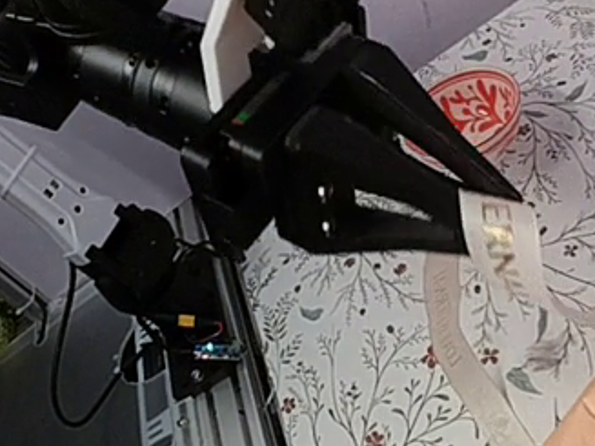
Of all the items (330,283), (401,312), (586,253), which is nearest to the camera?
(586,253)

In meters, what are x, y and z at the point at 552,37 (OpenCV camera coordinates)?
(0.278, -0.197, 0.613)

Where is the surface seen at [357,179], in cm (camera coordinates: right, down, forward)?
(2.0, -1.4, 20.7)

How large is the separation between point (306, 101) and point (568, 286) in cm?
30.6

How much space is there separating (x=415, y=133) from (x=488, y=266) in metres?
0.053

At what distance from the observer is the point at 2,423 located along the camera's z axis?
0.716m

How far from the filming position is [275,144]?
202 mm

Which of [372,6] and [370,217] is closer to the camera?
[370,217]

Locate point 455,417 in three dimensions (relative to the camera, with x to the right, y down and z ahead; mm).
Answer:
(113, 135, 413)

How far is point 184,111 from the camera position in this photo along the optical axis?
23.7cm

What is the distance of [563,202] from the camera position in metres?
0.477

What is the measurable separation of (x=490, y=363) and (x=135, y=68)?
0.320 m

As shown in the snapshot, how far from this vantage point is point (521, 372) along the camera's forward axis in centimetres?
40.8

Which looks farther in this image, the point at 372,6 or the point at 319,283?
the point at 372,6

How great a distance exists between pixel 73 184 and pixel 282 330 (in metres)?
0.229

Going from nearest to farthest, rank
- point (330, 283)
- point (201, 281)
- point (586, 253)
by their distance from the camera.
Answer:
point (586, 253), point (330, 283), point (201, 281)

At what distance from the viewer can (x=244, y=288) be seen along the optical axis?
25.01 inches

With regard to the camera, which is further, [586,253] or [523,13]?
[523,13]

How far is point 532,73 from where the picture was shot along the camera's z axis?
0.597 metres

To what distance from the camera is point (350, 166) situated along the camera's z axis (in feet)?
0.670

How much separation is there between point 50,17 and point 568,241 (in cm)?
39.4

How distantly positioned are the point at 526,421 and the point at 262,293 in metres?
0.304

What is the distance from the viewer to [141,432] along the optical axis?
0.570m
